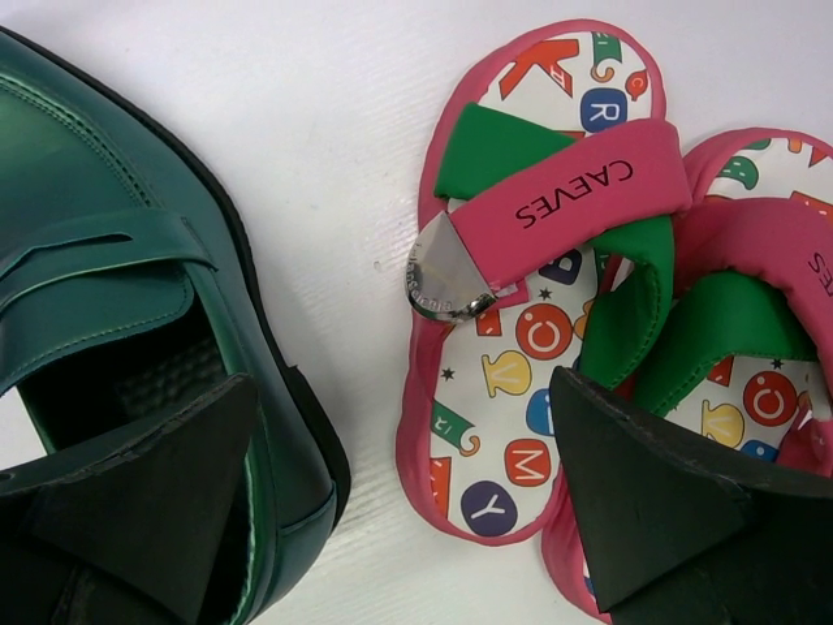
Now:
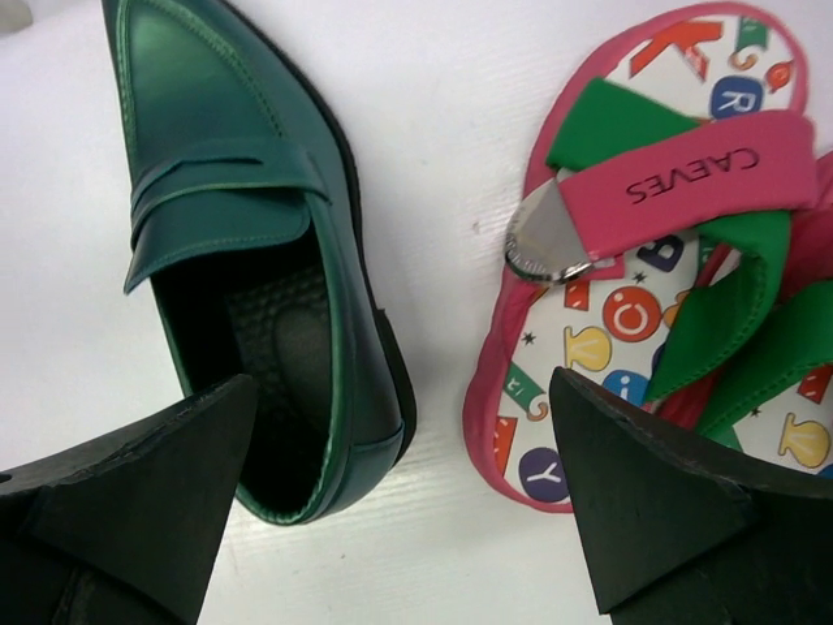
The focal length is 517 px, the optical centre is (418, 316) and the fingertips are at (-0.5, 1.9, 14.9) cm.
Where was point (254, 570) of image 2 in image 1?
out of view
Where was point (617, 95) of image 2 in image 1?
[492, 119]
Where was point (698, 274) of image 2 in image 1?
[599, 281]
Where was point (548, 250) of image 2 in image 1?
[450, 284]
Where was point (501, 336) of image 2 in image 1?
[420, 376]
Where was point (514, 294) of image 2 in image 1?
[425, 333]
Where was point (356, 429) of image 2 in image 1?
[281, 510]
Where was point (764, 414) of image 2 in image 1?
[682, 406]
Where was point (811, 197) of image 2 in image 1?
[686, 199]
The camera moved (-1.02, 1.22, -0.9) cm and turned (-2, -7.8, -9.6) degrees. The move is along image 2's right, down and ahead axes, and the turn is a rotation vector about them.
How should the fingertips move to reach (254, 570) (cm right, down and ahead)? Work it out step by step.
In image 1: out of view, so can't triangulate
Estimated depth ≈ 29.8 cm
Right of the camera ≈ -9.6 cm
Down from the camera ≈ 14.9 cm
Offset = (right, down, depth) - fingertips = (-9.6, 14.9, 29.8) - (-0.5, 1.9, 14.9) = (-9.1, 13.0, 14.9) cm
Between the fingers? no
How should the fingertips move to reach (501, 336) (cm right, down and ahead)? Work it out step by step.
In image 1: (420, 376)
Lens distortion: small
Without the rotation = (420, 376) rotated by (2, 7.8, 9.6) degrees = (482, 364)
Parallax in y = 364 - 336 = 28 px
Pixels from centre = 364 - 316 = 48 px
Depth = (focal length × move down - pixels from centre × move ahead) / parallax = (517 × 1.22 - 48 × (-0.9)) / 28 = (630.74 - (-43.2)) / 28 = 673.94 / 28 = 24.1 cm
Right of the camera = (x - centre x) × depth / focal length = (501 - 418) × 24.1 / 517 = 3.9 cm
Down from the camera = (y - centre y) × depth / focal length = (336 - 316) × 24.1 / 517 = 0.9 cm
Offset = (right, down, depth) - fingertips = (3.9, 0.9, 24.1) - (-0.5, 1.9, 14.9) = (4.4, -1.0, 9.2) cm
Between the fingers? no
